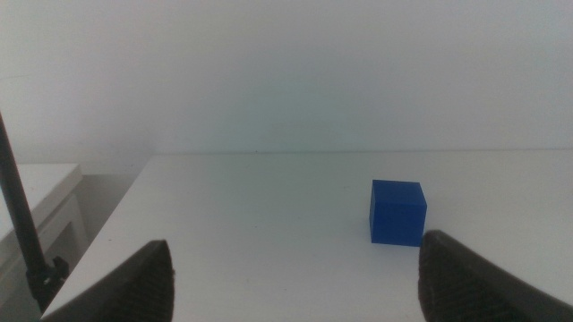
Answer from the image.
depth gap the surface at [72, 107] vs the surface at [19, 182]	7.5 in
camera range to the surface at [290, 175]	22.9 in
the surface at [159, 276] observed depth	4.2 in
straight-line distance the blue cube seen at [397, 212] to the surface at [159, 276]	13.2 in
